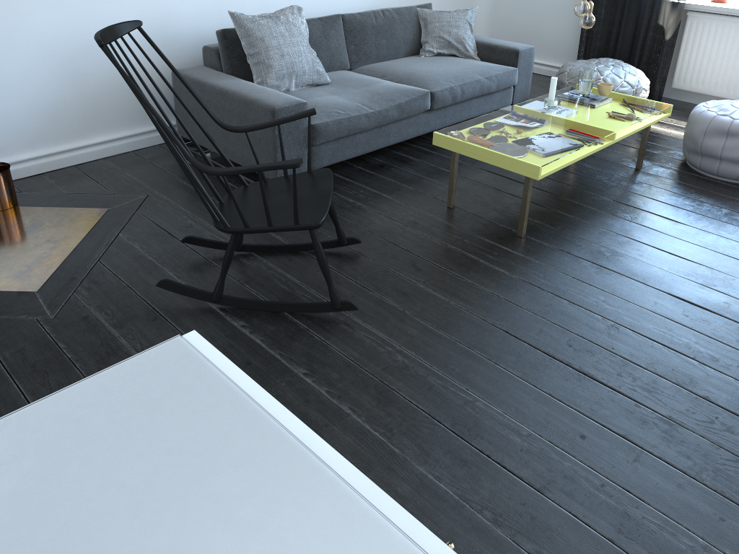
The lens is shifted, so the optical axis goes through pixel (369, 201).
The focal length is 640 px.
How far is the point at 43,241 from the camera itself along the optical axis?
113 inches

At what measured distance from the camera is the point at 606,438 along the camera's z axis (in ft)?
6.13

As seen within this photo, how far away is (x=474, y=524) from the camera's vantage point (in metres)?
1.60

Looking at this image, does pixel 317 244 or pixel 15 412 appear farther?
pixel 15 412

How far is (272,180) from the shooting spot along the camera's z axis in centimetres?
265

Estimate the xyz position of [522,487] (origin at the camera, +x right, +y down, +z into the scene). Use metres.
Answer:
(0.41, 0.77, 1.71)

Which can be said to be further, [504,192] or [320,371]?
[504,192]

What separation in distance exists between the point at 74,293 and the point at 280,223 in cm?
91

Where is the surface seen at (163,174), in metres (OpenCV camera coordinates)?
(-1.16, -0.15, 3.57)

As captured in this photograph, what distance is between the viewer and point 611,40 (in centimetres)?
516

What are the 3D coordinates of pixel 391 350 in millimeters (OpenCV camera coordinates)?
(77, 521, 2213)

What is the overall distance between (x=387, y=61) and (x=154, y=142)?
1715mm

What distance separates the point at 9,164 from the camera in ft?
11.2

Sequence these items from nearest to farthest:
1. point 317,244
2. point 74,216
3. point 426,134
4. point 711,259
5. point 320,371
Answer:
point 320,371, point 317,244, point 711,259, point 74,216, point 426,134

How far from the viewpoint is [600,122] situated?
10395mm

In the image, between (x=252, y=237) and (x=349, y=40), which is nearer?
(x=252, y=237)

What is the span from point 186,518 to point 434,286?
26.3 ft

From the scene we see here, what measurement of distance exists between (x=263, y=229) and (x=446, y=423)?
2.96ft

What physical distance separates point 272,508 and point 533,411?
8.09m

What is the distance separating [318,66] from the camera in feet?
12.5

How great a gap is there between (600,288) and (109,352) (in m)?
1.89

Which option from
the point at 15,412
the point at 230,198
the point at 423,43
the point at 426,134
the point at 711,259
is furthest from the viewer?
the point at 15,412

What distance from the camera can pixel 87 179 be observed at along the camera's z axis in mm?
3490
